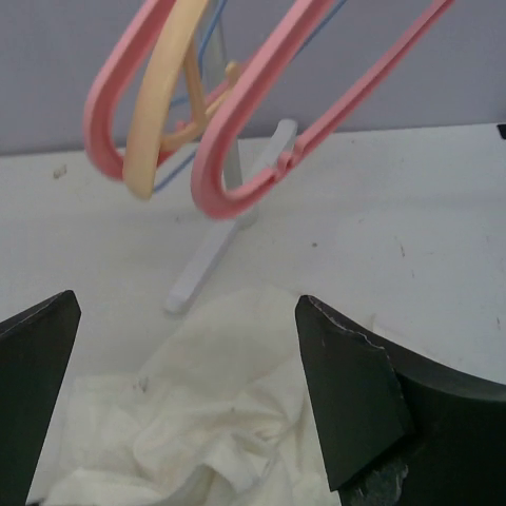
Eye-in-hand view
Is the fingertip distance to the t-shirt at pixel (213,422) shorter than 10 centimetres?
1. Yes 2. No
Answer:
2
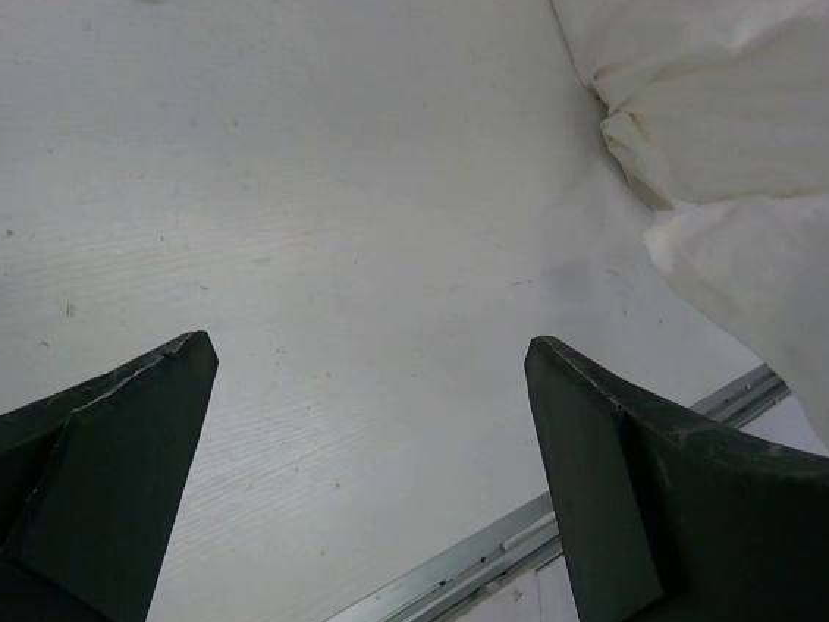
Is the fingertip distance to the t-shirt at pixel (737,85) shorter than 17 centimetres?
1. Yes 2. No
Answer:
2
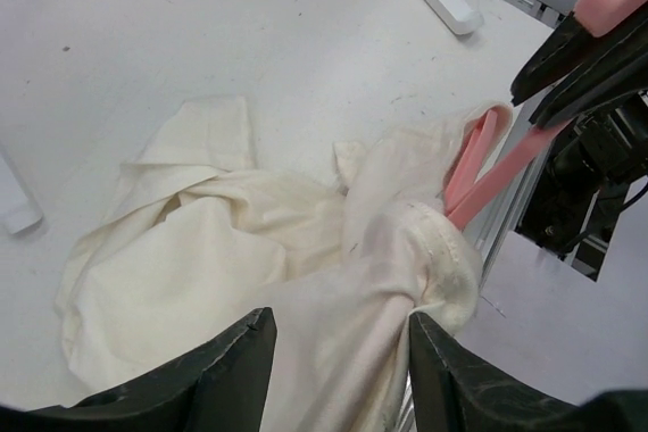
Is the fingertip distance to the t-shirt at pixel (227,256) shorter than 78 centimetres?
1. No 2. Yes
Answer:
2
